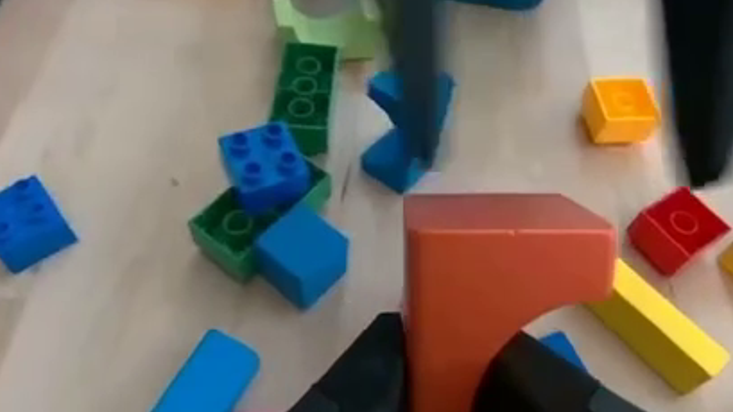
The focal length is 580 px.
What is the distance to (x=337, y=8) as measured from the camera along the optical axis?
39.2cm

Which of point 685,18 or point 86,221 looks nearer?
point 685,18

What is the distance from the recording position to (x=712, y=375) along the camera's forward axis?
23.0 centimetres

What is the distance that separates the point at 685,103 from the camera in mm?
107

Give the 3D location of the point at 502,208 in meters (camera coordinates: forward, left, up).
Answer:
(0.096, -0.022, -0.001)

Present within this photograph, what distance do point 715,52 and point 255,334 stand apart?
0.207 m

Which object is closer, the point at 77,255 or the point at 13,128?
the point at 77,255

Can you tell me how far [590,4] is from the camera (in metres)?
0.411

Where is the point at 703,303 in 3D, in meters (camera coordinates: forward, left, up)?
(0.277, -0.164, -0.048)

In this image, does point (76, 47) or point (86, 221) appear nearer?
point (86, 221)

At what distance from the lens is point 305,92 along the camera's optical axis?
32.5 centimetres

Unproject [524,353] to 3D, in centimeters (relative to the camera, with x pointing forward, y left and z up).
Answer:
(8.3, -2.3, -2.1)

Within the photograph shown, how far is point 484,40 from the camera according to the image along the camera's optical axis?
382mm

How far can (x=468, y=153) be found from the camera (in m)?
0.324

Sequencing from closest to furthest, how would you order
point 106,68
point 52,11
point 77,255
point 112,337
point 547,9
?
1. point 112,337
2. point 77,255
3. point 106,68
4. point 52,11
5. point 547,9

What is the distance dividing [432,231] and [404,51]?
0.033m

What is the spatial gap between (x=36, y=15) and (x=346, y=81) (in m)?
0.199

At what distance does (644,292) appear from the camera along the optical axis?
0.251 m

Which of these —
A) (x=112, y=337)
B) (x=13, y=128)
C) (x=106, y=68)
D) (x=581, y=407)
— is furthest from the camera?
(x=106, y=68)

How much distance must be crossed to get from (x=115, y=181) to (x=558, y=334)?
22.8 centimetres

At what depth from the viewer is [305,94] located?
1.028 feet

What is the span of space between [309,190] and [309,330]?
0.065 meters

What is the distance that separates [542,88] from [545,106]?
0.60 inches
